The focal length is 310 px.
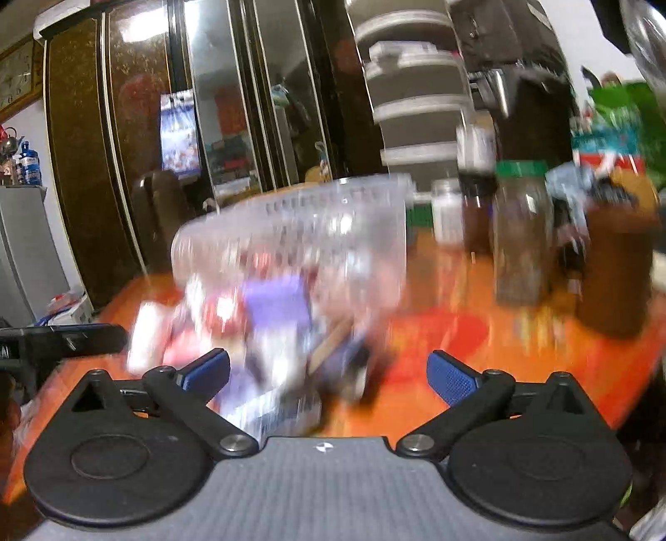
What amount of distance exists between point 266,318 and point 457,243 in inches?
14.00

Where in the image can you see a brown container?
(616, 266)

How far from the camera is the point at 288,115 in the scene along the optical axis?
1.21 meters

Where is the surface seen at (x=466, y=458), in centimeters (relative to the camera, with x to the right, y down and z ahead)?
(2.6, 3.5, 4.8)

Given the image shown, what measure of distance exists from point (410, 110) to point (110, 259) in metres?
1.27

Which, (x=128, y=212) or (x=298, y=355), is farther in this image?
(x=128, y=212)

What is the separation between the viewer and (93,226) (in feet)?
3.34

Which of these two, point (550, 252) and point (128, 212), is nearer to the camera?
point (550, 252)

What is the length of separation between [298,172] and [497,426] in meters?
1.36

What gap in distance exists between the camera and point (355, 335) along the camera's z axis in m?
0.22

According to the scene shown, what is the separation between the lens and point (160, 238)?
679 mm

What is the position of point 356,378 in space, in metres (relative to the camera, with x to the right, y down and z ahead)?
(0.018, 0.072, 0.211)

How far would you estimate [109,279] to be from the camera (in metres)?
1.10

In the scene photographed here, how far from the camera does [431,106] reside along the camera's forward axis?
0.52 m

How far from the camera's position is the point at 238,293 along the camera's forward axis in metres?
0.26

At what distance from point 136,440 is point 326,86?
147.5 centimetres

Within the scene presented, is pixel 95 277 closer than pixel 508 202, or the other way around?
pixel 508 202

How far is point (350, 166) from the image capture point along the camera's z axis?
1370 millimetres
